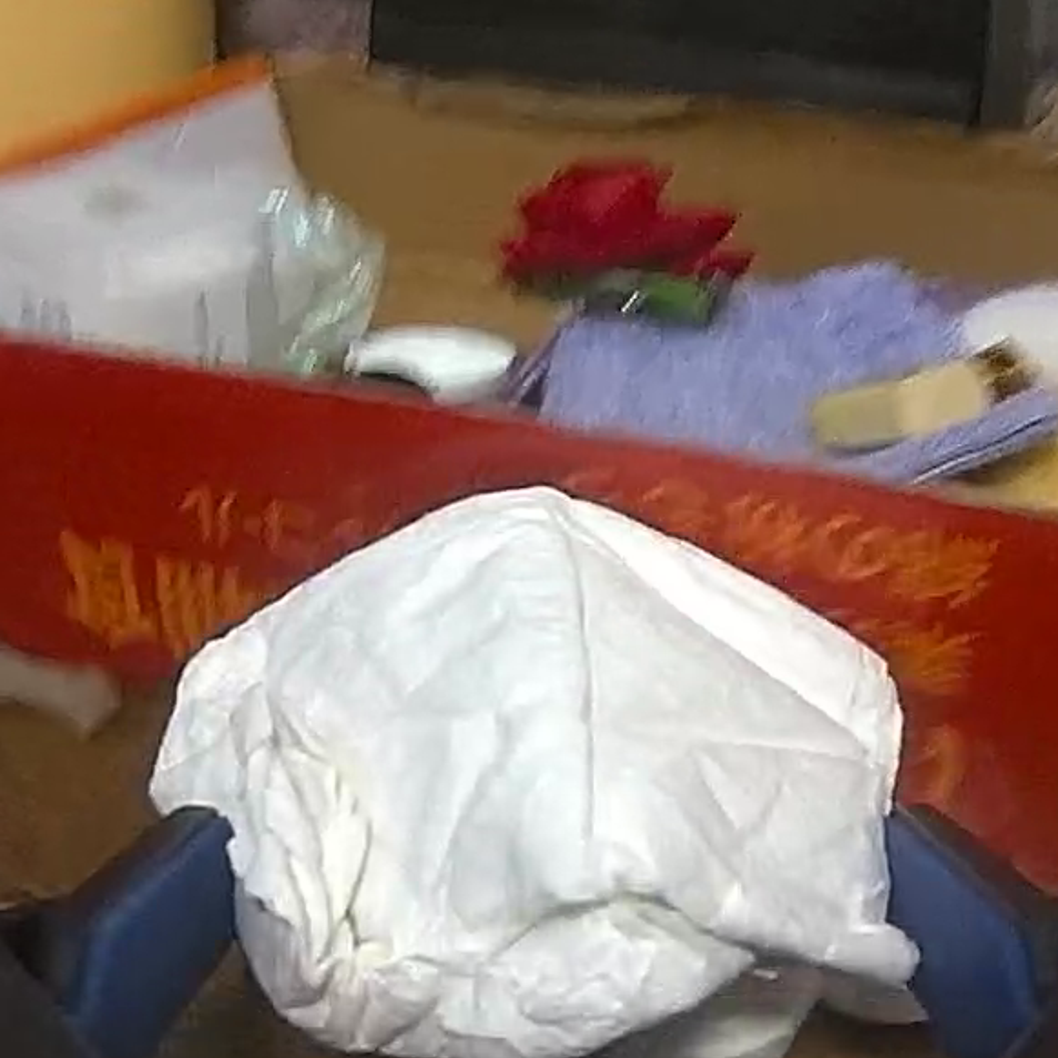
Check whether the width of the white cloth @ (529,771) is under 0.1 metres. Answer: Yes
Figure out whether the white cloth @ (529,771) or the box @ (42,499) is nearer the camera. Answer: The white cloth is the nearer one.
